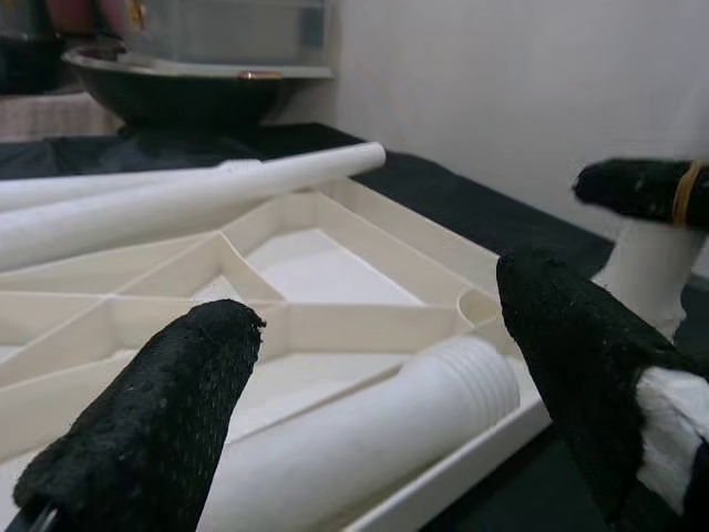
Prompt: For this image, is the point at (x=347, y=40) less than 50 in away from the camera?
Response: Yes.

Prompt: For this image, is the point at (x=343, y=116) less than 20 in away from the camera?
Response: No.

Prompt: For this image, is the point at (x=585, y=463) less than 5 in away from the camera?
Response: Yes.

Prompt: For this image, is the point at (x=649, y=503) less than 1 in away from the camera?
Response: No.

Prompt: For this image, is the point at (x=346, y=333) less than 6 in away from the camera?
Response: No.

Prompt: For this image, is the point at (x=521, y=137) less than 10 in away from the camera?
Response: No.

